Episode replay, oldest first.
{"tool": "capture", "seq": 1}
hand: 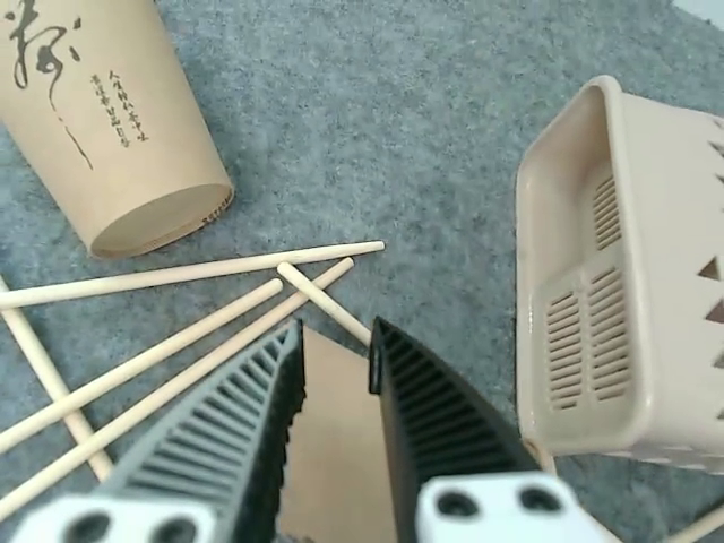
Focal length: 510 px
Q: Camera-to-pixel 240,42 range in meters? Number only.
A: 0.223
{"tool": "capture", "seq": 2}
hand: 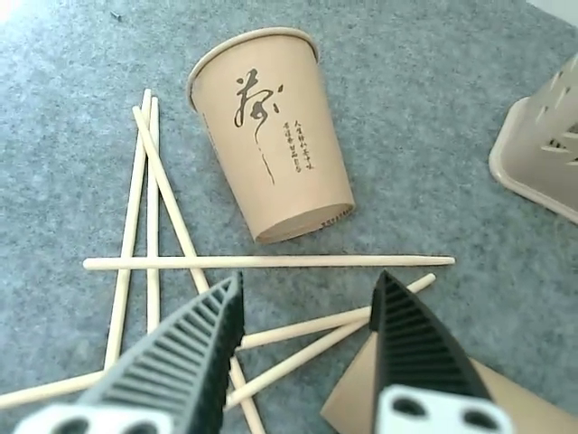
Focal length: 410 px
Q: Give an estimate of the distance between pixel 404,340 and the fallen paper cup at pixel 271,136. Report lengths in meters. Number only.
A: 0.093
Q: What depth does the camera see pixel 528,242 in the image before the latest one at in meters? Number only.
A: 0.223
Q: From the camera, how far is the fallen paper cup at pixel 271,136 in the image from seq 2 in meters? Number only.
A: 0.160
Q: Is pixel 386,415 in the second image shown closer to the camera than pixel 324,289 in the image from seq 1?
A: Yes.
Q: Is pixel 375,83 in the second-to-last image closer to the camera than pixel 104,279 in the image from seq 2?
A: No.
